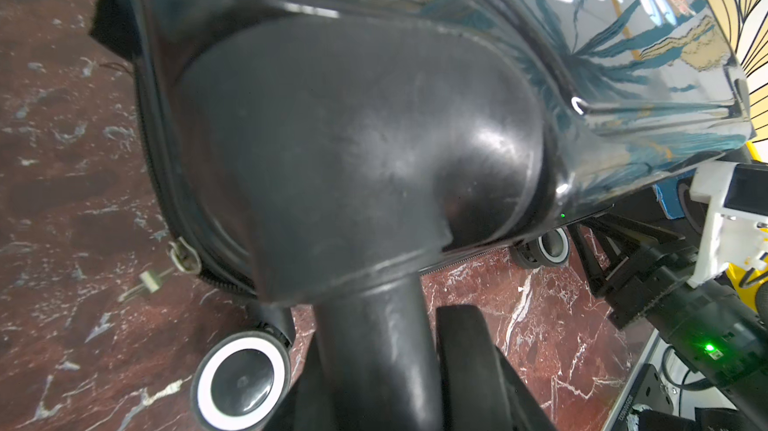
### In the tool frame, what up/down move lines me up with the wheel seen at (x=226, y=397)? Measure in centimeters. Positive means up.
-9

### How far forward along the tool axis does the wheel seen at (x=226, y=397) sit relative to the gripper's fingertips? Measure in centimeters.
4

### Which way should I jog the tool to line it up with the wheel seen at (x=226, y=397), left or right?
left

